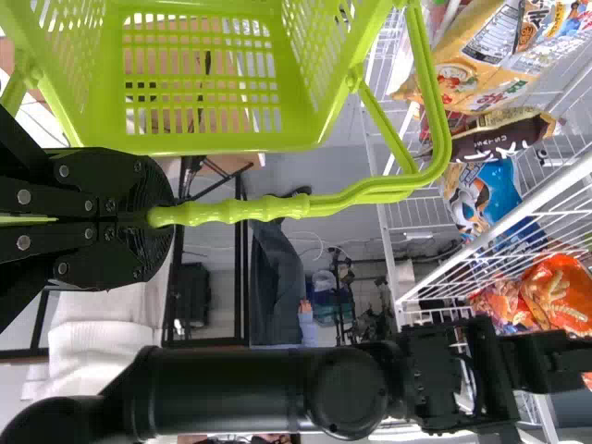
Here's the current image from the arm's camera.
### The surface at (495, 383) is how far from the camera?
about 0.340 m

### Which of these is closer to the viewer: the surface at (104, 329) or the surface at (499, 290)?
the surface at (499, 290)

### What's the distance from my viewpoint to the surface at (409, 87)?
about 0.501 m

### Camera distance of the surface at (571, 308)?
about 0.507 m

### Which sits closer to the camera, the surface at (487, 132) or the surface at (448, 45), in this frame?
the surface at (448, 45)

